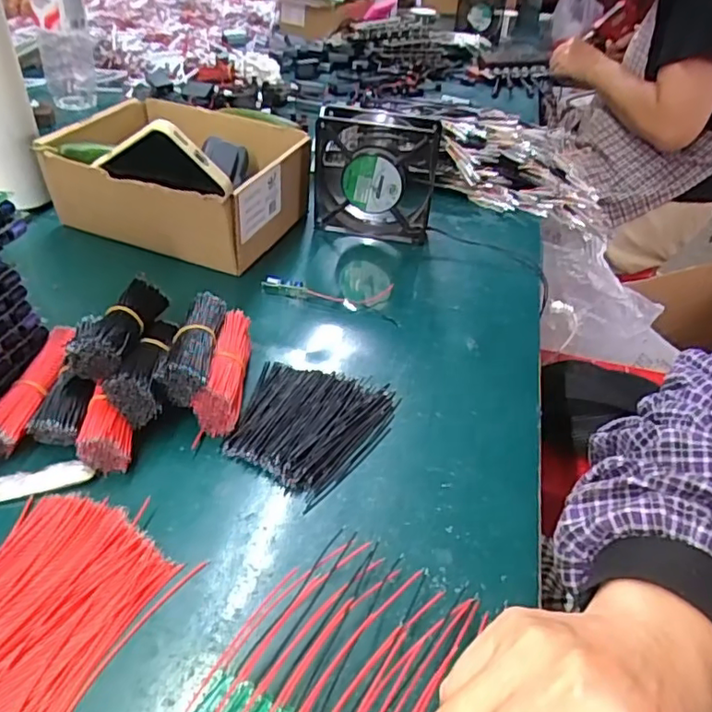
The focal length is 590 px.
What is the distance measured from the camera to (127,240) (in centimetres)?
58.3

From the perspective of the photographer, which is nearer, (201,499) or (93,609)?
(93,609)

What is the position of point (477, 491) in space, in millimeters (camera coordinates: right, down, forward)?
(77, 86, 374)

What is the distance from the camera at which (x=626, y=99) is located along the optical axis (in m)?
1.01

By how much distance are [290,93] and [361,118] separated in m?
0.47

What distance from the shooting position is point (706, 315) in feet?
3.78

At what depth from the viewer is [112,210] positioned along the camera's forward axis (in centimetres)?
55.5

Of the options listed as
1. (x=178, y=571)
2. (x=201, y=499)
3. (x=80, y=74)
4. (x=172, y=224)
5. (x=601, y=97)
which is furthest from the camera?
(x=601, y=97)

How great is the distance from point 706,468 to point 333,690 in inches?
8.66

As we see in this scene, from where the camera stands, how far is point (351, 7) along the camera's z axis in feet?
4.53

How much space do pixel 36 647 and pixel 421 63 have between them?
3.852 ft

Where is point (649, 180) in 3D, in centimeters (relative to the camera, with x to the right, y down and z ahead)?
(51.5, -30.8, 103.6)

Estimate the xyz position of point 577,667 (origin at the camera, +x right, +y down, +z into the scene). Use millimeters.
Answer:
(76, 107, 202)

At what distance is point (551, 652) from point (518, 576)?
120 millimetres

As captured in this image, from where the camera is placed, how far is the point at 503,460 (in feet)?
1.29

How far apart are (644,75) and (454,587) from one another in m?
1.02

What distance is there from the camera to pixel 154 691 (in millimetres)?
276

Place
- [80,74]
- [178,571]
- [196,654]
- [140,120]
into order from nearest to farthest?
[196,654]
[178,571]
[140,120]
[80,74]

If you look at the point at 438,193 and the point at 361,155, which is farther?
the point at 438,193

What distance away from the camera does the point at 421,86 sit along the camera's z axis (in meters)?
1.10

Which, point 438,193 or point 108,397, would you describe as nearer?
point 108,397

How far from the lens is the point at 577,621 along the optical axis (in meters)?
0.24

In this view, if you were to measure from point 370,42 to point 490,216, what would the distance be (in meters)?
0.66
